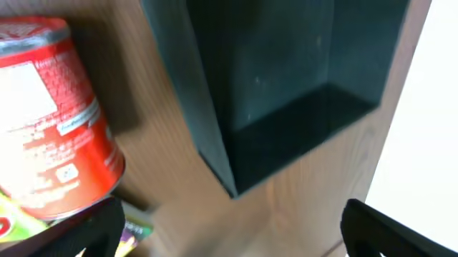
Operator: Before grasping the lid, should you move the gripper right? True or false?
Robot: False
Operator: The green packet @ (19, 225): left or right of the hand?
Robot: That's left.
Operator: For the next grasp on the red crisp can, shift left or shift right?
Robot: Left, no doubt.
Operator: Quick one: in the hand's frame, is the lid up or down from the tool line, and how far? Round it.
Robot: 7 cm up in the wrist view.
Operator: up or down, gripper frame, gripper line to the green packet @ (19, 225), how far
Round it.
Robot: Shift 8 cm down to line up.
